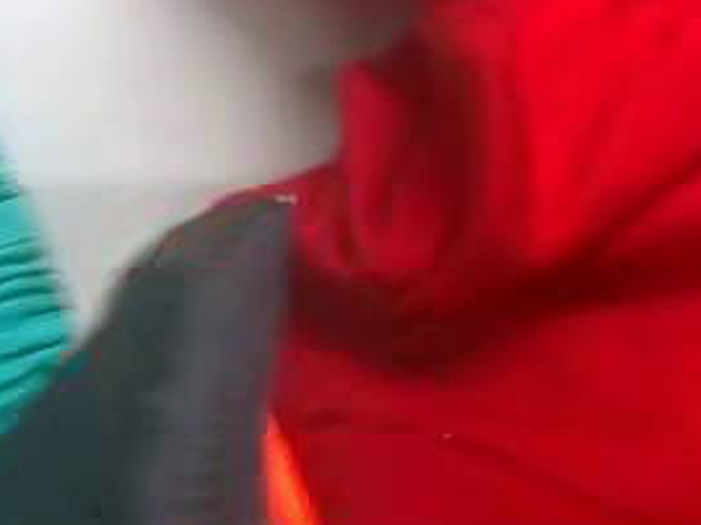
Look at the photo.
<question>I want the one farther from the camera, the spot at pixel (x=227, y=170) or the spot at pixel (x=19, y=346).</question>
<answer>The spot at pixel (x=227, y=170)</answer>
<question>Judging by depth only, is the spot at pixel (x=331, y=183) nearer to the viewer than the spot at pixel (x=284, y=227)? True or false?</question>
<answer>False</answer>
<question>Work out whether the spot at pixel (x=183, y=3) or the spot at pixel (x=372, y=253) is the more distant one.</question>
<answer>The spot at pixel (x=183, y=3)</answer>
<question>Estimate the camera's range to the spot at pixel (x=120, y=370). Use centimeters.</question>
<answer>6.7cm</answer>
